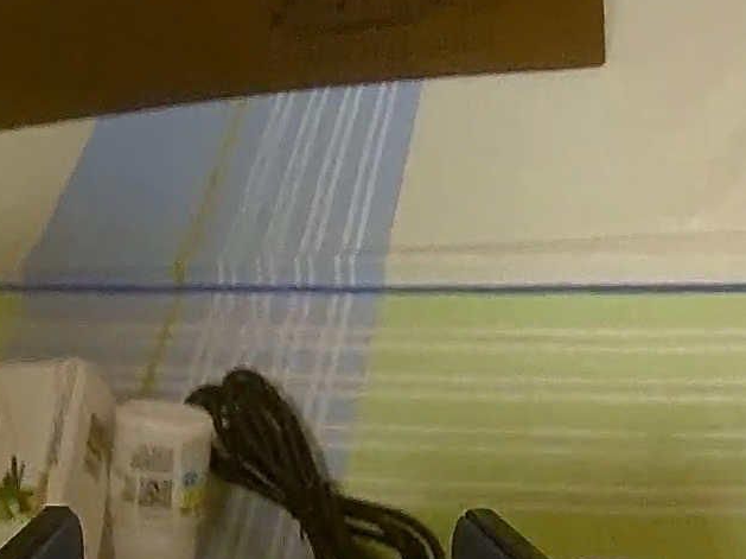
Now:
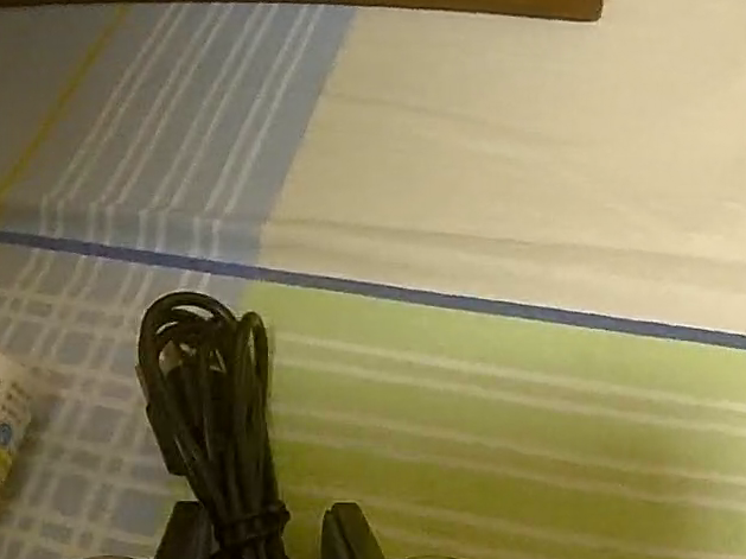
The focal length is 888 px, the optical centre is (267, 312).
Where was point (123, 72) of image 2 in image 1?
[255, 154]
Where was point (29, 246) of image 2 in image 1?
[212, 293]
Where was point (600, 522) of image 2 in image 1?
[645, 422]
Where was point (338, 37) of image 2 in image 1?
[414, 106]
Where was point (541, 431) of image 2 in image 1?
[597, 367]
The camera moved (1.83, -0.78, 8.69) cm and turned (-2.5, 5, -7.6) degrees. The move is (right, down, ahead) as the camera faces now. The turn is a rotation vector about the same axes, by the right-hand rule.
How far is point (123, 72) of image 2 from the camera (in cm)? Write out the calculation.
In image 1: (255, 154)
Lens distortion: too large to triangulate
Estimated depth ≈ 26.1 cm
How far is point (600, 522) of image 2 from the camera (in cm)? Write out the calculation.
In image 1: (645, 422)
Lens distortion: too large to triangulate
Estimated depth ≈ 16.6 cm
